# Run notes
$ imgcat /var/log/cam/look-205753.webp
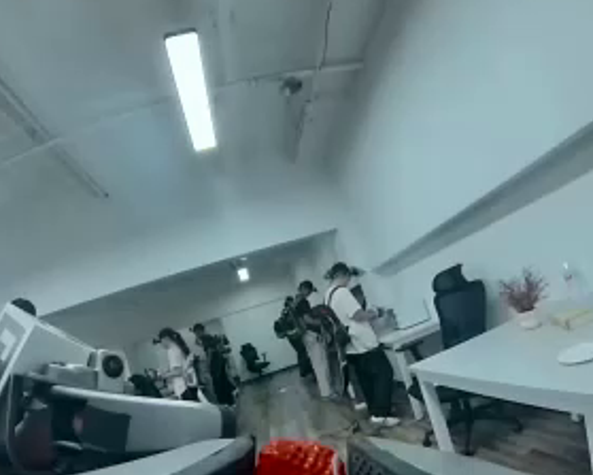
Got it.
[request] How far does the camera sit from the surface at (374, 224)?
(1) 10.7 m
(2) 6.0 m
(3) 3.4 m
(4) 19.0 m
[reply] (3)
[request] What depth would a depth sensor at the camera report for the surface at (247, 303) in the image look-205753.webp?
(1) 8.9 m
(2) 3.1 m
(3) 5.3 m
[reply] (3)
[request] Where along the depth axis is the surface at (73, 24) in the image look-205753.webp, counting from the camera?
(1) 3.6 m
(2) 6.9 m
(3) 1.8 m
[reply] (3)
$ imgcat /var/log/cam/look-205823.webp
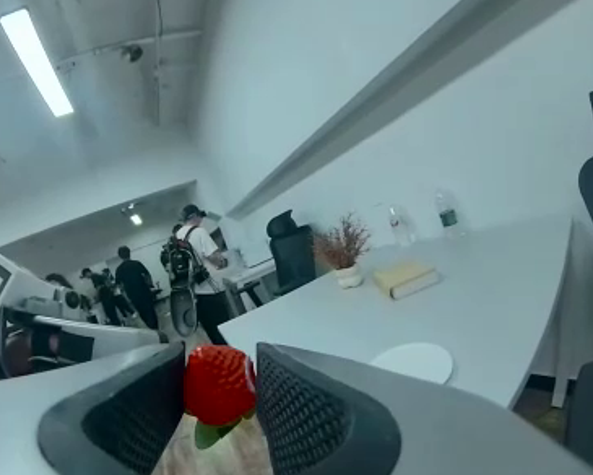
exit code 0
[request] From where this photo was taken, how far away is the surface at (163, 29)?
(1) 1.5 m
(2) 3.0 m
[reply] (1)
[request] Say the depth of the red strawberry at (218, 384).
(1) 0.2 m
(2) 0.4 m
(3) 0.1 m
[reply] (3)
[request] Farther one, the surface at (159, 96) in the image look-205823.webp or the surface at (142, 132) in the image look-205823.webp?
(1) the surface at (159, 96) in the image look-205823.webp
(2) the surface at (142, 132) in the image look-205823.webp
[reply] (2)
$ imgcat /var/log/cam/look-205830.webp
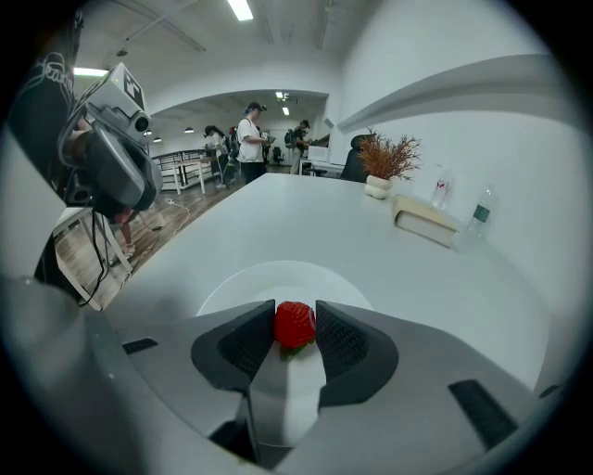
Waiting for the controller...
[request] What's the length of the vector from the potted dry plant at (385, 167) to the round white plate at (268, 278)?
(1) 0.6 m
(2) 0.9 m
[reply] (1)
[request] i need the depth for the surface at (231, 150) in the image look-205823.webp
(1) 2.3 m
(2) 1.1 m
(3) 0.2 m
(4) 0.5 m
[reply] (1)
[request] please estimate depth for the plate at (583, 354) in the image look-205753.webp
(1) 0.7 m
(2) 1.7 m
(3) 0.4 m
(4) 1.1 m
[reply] (1)
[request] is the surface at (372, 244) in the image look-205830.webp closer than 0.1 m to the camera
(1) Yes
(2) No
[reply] (2)
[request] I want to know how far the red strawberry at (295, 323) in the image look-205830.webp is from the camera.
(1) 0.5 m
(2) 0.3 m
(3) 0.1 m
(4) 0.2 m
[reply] (3)
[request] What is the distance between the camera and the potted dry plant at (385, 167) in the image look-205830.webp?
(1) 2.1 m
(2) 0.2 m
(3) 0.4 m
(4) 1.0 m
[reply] (3)
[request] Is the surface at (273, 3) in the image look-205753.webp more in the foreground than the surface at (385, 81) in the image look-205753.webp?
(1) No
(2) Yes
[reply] (2)
